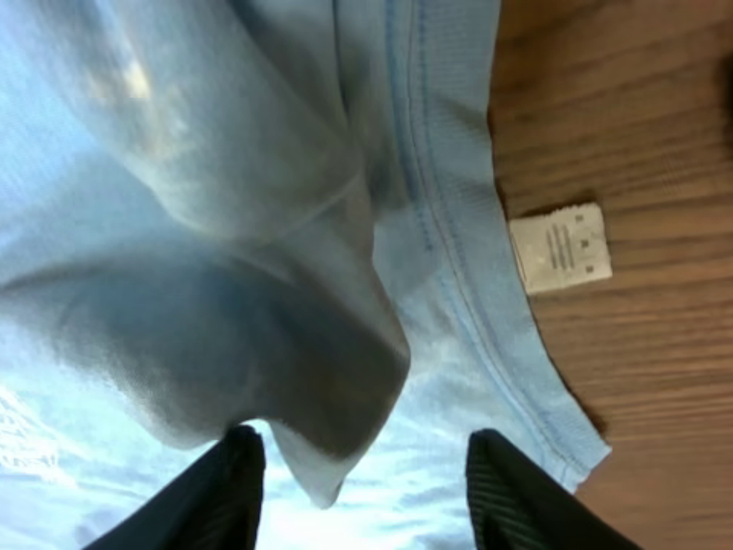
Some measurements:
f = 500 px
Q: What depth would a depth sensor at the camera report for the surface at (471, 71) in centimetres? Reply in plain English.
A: Estimated at 11.2 cm.
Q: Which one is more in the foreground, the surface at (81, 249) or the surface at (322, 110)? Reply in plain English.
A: The surface at (322, 110) is nearer.
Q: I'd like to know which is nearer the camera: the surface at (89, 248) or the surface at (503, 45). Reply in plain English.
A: Closer: the surface at (503, 45)
